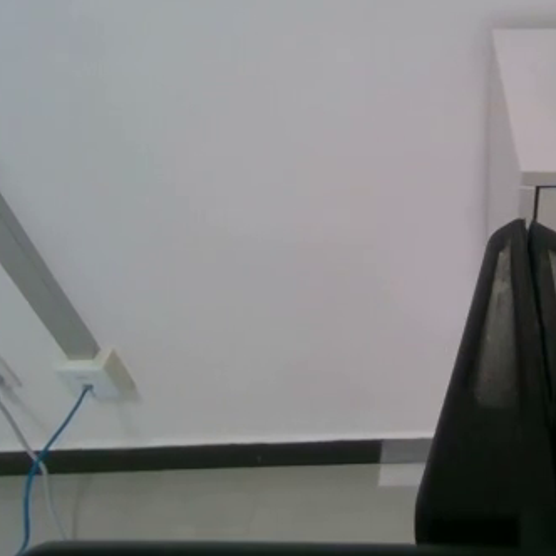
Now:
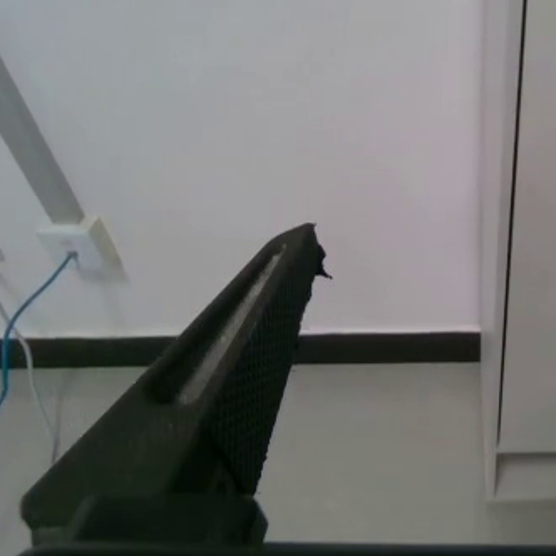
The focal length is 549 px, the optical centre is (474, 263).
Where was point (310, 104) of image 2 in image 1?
[318, 257]
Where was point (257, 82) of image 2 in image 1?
[266, 240]
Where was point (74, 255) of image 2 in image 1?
[90, 387]
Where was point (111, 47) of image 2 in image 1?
[123, 215]
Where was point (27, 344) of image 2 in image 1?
[44, 454]
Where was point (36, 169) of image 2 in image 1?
[51, 318]
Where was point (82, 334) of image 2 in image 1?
[98, 444]
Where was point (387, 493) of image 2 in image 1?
out of view
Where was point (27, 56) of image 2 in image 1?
[42, 224]
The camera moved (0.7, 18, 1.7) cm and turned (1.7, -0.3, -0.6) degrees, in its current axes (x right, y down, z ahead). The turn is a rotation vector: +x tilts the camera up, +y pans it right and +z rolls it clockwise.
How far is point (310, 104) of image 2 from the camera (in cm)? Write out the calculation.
In image 1: (318, 257)
Lens distortion: small
Corrected for the turn = (318, 257) rotated by (-1.7, 0.3, 0.6) degrees = (321, 272)
Parallax in y = 272 - 104 = 168 px
Pixels from centre = 272 - 263 = 9 px
Depth = (focal length * move down - pixels from centre * move ahead) / parallax = (549 * 18 - 9 * 1.7) / 168 = (9882 - 15.3) / 168 = 9866.7 / 168 = 58.7 cm
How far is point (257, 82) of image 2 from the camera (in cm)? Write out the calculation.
In image 1: (266, 240)
Lens distortion: small
Corrected for the turn = (266, 240) rotated by (-1.7, 0.3, 0.6) degrees = (270, 254)
Parallax in y = 254 - 82 = 172 px
Pixels from centre = 254 - 263 = -9 px
Depth = (focal length * move down - pixels from centre * move ahead) / parallax = (549 * 18 - (-9) * 1.7) / 172 = (9882 - (-15.3)) / 172 = 9897.3 / 172 = 57.5 cm
